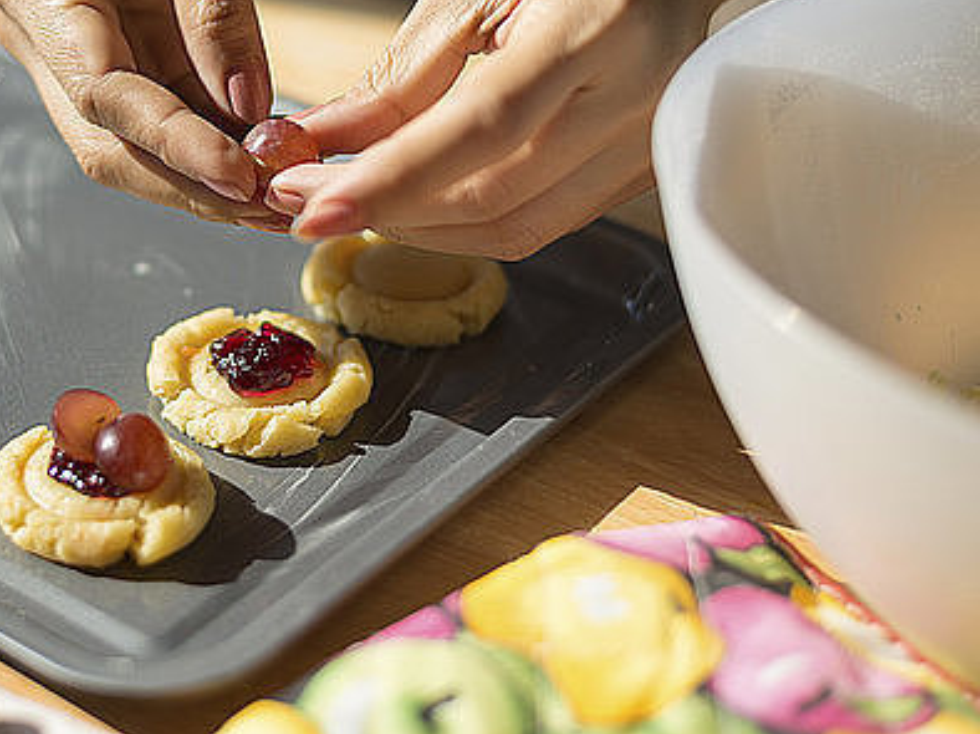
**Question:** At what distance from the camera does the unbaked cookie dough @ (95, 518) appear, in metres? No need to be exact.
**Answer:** 0.60

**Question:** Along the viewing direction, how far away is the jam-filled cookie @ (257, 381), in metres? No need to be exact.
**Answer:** 0.65

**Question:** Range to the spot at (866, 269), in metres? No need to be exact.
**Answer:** 0.60

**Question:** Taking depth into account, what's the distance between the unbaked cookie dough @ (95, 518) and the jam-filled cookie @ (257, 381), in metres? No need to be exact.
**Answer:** 0.07

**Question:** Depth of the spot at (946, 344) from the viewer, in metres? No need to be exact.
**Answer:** 0.61

